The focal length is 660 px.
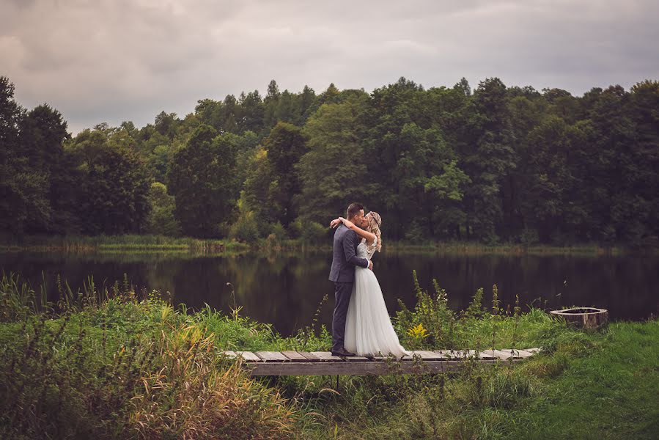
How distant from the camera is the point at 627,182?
56.8 meters

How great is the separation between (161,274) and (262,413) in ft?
78.1

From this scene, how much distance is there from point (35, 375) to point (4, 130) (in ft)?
162

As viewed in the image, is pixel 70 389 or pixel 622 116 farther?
pixel 622 116

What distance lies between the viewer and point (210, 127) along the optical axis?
62969 millimetres

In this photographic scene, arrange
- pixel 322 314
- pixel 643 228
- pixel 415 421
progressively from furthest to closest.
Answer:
pixel 643 228, pixel 322 314, pixel 415 421

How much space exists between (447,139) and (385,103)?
6.77 metres

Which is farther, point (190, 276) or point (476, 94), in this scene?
point (476, 94)

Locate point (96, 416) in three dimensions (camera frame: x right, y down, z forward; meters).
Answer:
(-2.12, 1.78, 6.01)

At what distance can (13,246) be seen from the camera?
47031 millimetres

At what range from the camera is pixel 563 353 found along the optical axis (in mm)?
8844

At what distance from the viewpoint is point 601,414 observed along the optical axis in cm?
693

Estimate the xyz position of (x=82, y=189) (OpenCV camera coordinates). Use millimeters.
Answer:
(-20249, -2494, 54250)

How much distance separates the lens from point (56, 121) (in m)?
54.2

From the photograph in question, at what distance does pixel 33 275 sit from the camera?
26750 millimetres

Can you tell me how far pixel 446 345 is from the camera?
10.5m

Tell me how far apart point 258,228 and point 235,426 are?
51.8m

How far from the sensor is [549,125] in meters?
60.0

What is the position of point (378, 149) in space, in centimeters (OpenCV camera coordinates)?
(460, -655, 6194)

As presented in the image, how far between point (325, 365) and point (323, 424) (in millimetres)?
727

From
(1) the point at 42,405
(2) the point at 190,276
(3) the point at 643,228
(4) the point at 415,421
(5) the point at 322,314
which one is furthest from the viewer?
(3) the point at 643,228

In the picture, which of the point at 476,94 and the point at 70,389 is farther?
the point at 476,94

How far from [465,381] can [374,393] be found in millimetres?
1319
